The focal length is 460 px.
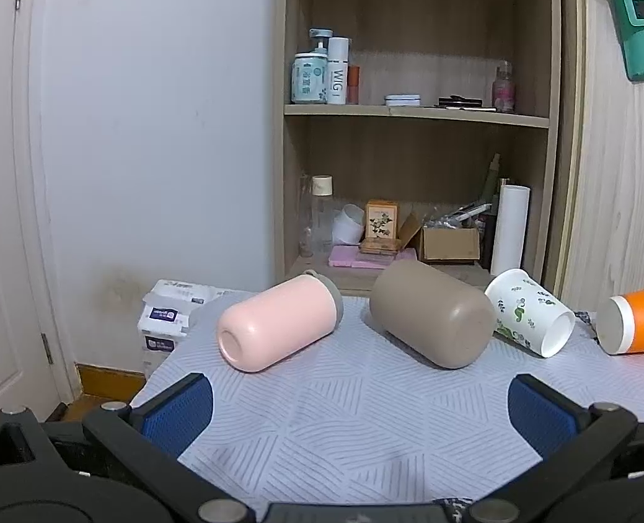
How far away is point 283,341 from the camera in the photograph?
14.87 inches

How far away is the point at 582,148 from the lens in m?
0.63

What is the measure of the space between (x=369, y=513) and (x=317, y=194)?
874mm

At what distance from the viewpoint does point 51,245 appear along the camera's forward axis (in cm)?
127.9

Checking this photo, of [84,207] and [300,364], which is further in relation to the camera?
[84,207]

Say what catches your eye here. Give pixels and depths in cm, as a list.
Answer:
- white leaf-print paper cup (529, 312): 39.1 cm
- cloth-covered table (349, 432): 30.2 cm
- pink cup (278, 326): 37.4 cm
- taupe cup (433, 312): 36.8 cm

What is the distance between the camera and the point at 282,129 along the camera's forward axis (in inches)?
29.71

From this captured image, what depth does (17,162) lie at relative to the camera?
1.10 m

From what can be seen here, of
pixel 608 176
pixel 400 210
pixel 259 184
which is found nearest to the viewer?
pixel 608 176

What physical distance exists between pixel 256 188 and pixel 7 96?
79.9cm

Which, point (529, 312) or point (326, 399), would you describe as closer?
point (326, 399)

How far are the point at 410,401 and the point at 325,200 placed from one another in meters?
0.63

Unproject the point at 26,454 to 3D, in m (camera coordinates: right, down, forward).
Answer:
(-0.064, 0.041, 0.077)

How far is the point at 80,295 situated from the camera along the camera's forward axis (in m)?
1.33

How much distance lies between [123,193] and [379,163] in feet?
2.34

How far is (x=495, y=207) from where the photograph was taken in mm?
882

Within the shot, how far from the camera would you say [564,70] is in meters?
0.65

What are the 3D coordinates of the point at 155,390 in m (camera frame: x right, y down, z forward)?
(-0.134, 0.102, 0.340)
